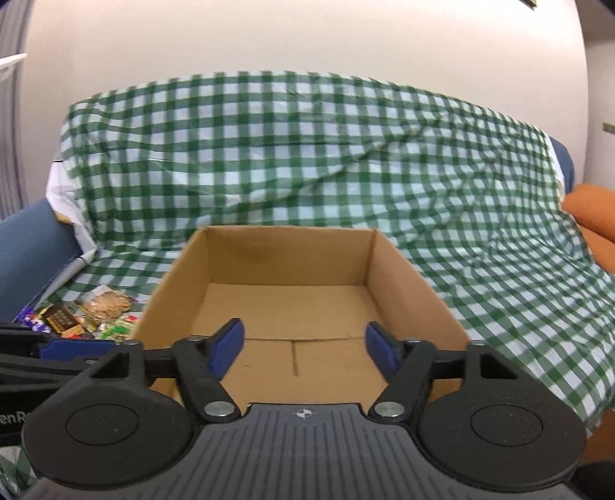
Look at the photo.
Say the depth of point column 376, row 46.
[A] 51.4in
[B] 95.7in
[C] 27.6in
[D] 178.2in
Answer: C
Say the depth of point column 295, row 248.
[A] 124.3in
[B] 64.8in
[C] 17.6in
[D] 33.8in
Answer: C
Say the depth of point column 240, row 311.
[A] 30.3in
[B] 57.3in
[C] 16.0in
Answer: C
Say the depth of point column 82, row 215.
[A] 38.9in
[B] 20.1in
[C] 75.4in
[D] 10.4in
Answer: B
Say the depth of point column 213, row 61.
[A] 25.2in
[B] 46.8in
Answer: A
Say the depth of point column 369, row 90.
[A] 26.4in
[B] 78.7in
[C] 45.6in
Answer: A
